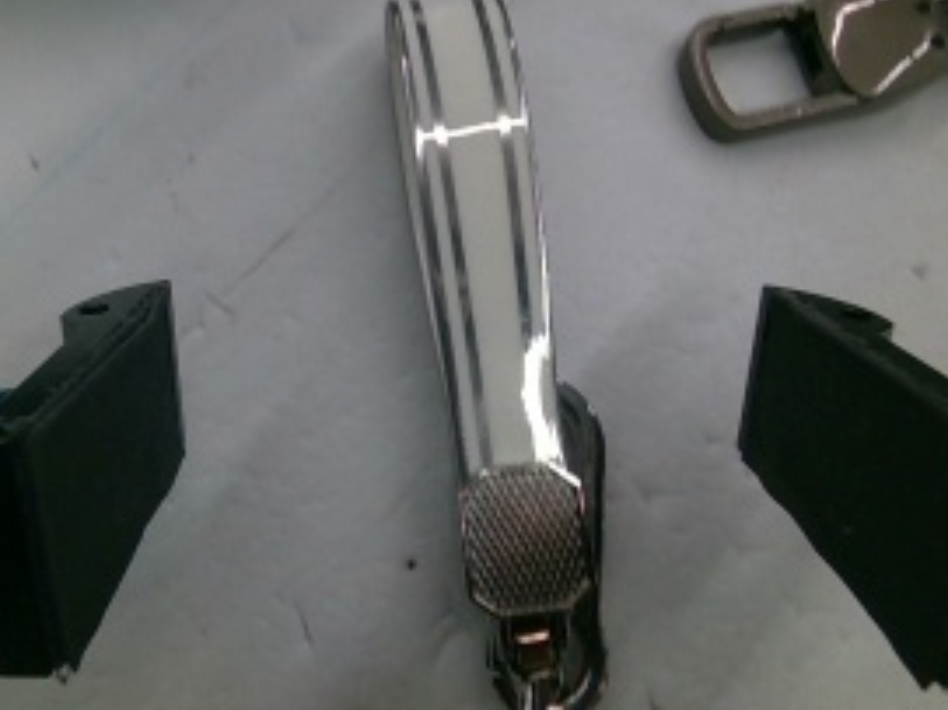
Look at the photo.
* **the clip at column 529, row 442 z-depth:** 9.8 cm
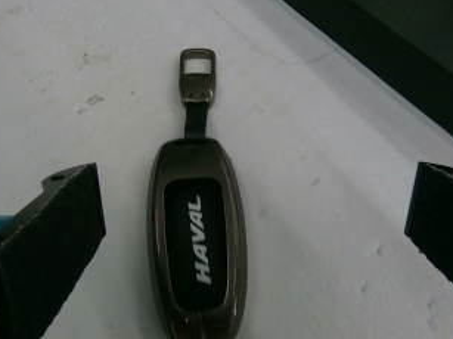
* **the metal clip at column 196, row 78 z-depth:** 17.8 cm
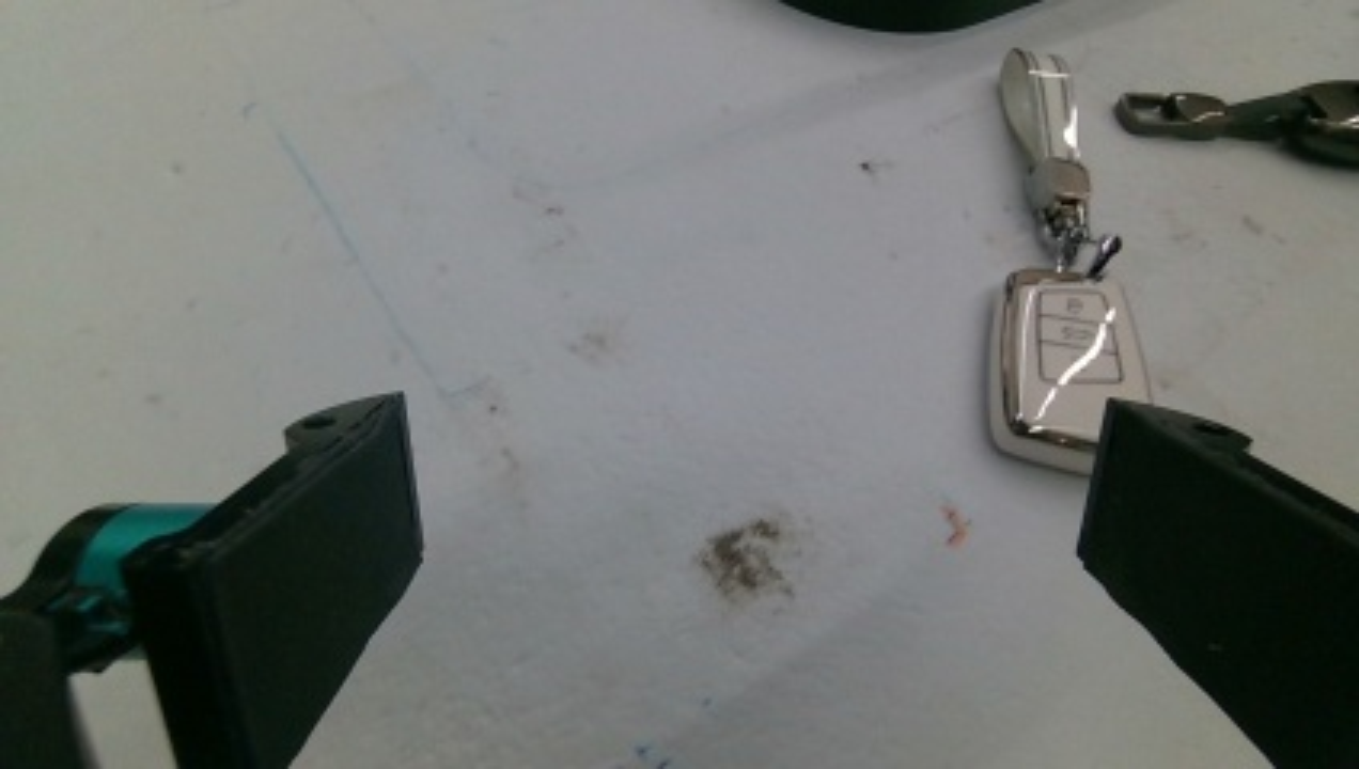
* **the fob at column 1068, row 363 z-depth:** 19.1 cm
